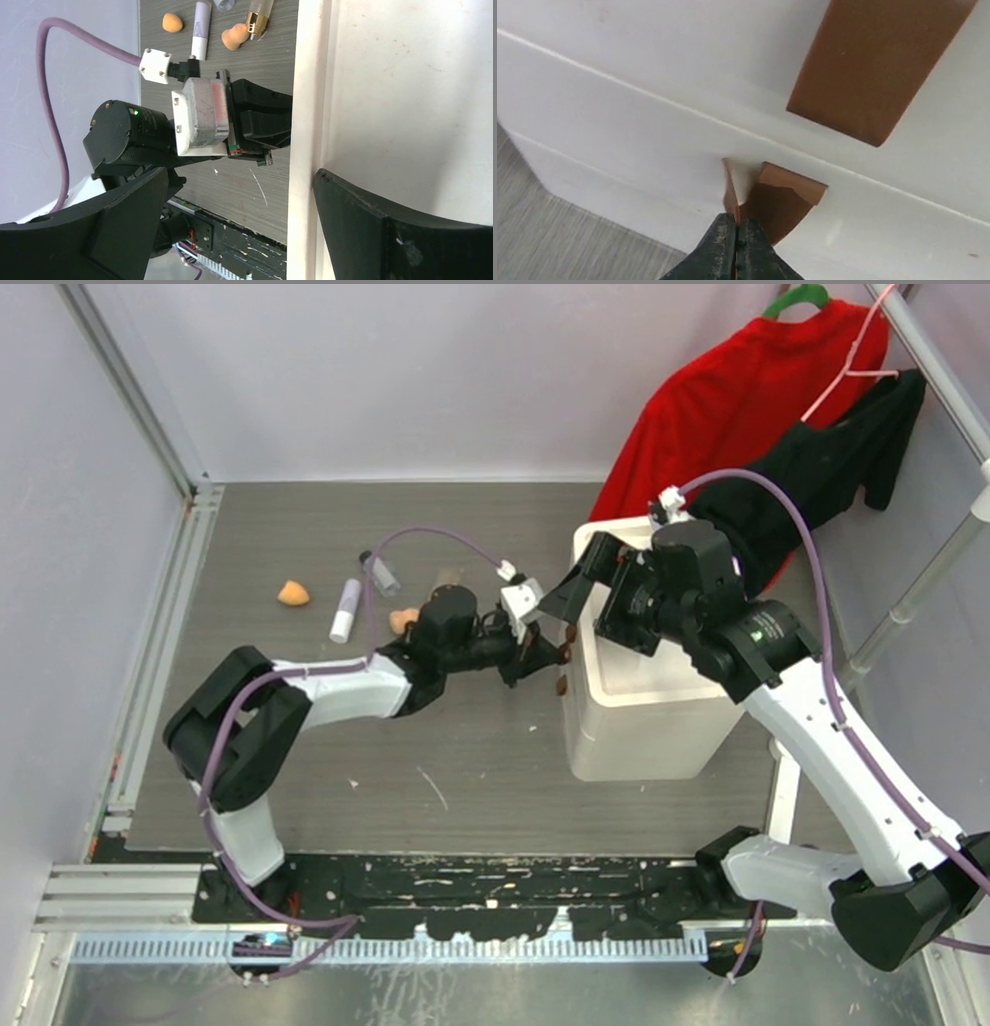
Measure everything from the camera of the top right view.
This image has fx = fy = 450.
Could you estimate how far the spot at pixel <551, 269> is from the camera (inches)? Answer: 9.3 in
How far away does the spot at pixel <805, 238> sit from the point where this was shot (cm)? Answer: 17.1 cm
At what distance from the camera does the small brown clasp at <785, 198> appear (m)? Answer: 0.135 m
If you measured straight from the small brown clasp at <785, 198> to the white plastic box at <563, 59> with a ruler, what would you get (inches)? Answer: 2.9 in
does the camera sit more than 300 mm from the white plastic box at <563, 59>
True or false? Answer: False
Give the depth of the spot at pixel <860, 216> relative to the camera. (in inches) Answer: 5.6 in
